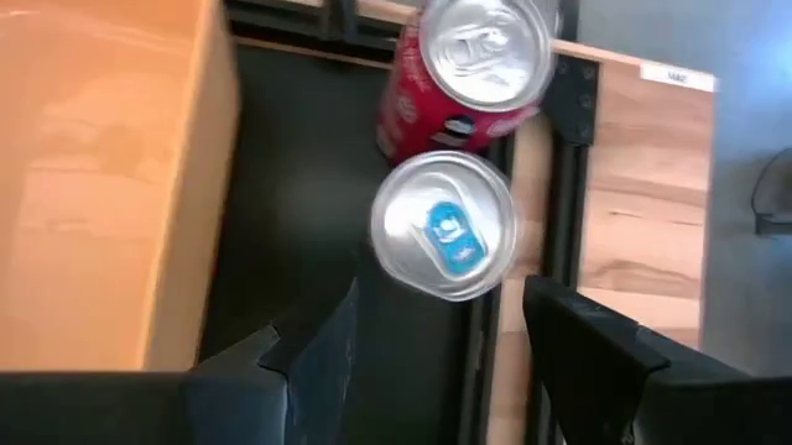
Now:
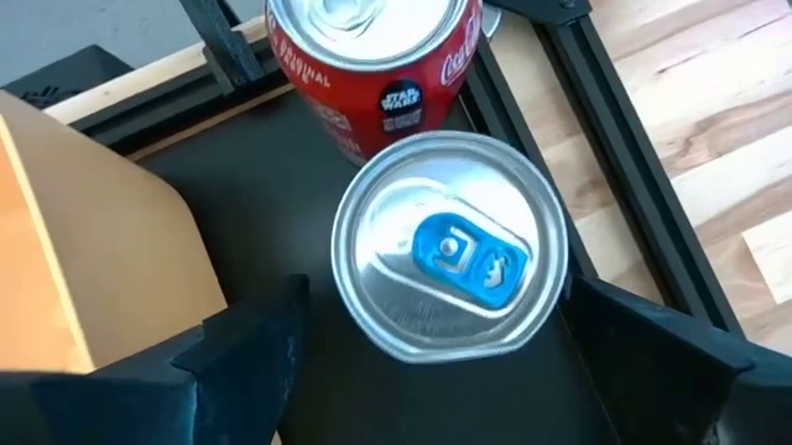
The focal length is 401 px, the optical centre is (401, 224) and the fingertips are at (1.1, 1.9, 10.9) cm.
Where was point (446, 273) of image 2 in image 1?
[437, 239]
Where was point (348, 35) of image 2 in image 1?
[453, 71]
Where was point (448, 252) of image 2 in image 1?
[444, 228]
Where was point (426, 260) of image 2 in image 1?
[429, 225]
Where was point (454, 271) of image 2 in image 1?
[442, 240]
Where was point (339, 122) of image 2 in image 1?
[407, 115]
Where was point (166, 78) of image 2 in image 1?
out of view
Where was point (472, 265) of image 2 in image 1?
[453, 243]
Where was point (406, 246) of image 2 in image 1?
[425, 211]
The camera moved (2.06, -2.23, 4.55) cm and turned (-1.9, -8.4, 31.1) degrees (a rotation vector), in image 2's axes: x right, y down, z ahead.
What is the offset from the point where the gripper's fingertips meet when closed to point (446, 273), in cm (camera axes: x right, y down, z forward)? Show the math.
Same point in image 1: (437, 239)
Lens distortion: small
Without the rotation = (437, 239) rotated by (1.9, 8.4, -31.1) degrees = (494, 189)
Shift in y = 189 - 273 = -84 px
Pixels from centre = 189 - 224 = -35 px
Depth = (focal length · move down - pixels from centre · move ahead) / shift = (401 · (-2.23) - (-35) · 4.55) / (-84) = (-894.23 - (-159.25)) / (-84) = -734.98 / (-84) = 8.7 cm
Right of the camera = (x - centre x) · depth / focal length = (446 - 401) · 8.7 / 401 = 1.0 cm
Down from the camera = (y - centre y) · depth / focal length = (273 - 224) · 8.7 / 401 = 1.1 cm
Offset = (right, down, depth) - fingertips = (1.0, 1.1, 8.7) - (1.1, 1.9, 10.9) = (-0.1, -0.8, -2.2) cm
Between the fingers? maybe
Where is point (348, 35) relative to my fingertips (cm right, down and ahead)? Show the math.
Same point in image 1: (453, 71)
Lens distortion: small
Without the rotation = (453, 71) rotated by (1.9, 8.4, -31.1) degrees = (419, 33)
Shift in x = 419 - 348 = 71 px
Pixels from centre = 419 - 401 = 18 px
Depth = (focal length · move right - pixels from centre · move ahead) / shift = (401 · 2.06 - 18 · 4.55) / 71 = (826.06 - 81.9) / 71 = 744.16 / 71 = 10.5 cm
Right of the camera = (x - centre x) · depth / focal length = (348 - 401) · 10.5 / 401 = -1.4 cm
Down from the camera = (y - centre y) · depth / focal length = (35 - 224) · 10.5 / 401 = -4.9 cm
Offset = (right, down, depth) - fingertips = (-1.4, -4.9, 10.5) - (1.1, 1.9, 10.9) = (-2.5, -6.8, -0.4) cm
Between the fingers? no
